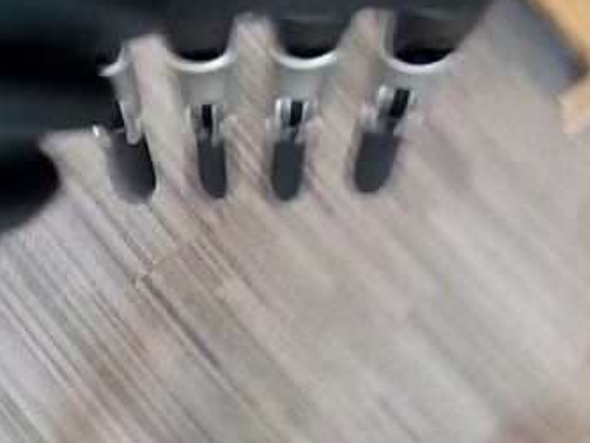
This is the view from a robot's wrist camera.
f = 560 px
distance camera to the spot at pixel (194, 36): 0.132 meters
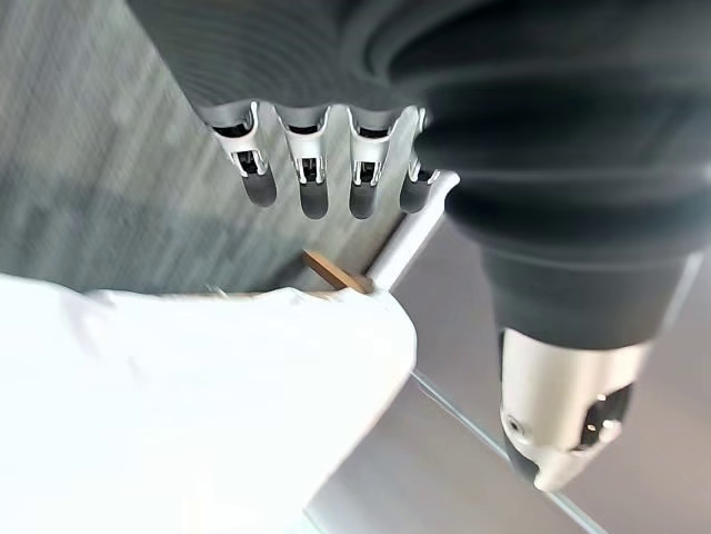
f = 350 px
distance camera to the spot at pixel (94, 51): 0.511 meters
